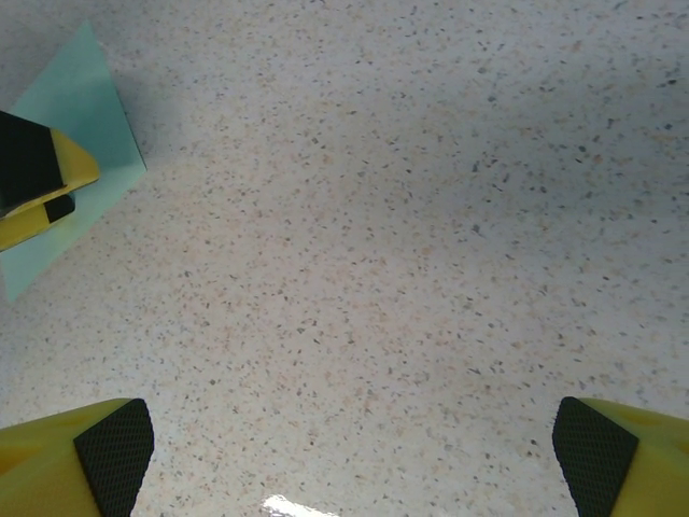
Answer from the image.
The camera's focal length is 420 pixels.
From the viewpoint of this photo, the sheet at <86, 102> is thirty-seven centimetres away.
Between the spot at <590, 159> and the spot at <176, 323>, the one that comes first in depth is the spot at <590, 159>.
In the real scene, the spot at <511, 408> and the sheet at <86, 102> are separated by forty-one centimetres, point to point.
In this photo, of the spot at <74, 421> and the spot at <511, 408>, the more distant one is the spot at <511, 408>.
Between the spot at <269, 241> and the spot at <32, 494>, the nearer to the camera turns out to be the spot at <32, 494>.
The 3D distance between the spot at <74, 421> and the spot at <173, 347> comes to twenty-one centimetres.
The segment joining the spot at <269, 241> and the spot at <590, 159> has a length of eighteen centimetres.
